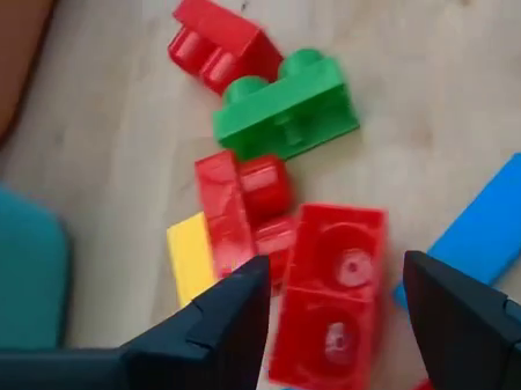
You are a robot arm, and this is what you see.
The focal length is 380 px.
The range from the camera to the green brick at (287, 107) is 16.3 cm.
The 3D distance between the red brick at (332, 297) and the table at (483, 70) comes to 13.0 cm.
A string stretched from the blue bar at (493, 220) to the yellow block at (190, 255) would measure 12.9 cm.
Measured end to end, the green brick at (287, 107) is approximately 6.2 cm.
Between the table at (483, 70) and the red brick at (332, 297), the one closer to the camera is the red brick.
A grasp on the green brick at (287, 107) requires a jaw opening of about 3.7 cm.
